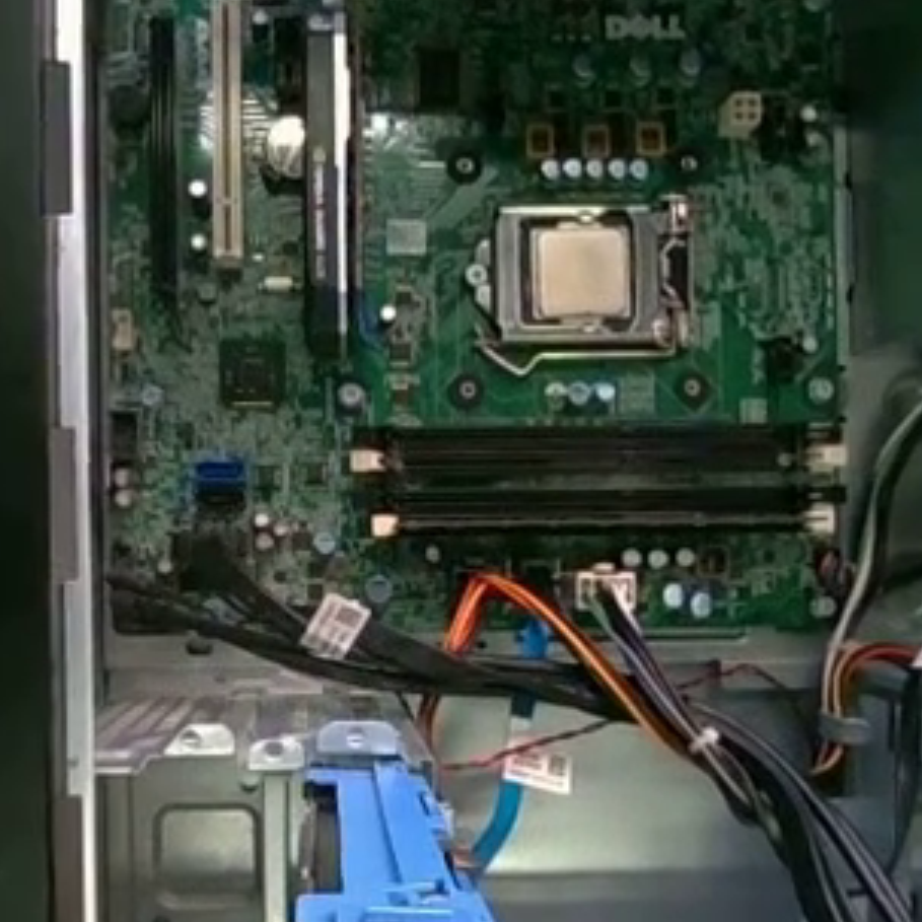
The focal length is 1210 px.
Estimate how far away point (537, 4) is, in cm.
39.9
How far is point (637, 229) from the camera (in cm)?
39.4
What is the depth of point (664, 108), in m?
0.40
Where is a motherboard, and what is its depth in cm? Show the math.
Pixel: (476, 293)
Endpoints: (105, 263), (839, 271)
Apparent size = √((839 − 105)² + (271 − 263)²) = 734 px
Physical size ≈ 24.4 cm
Depth = focal length × physical size / apparent size = 1210 × 24.4 / 734 = 40.2 cm
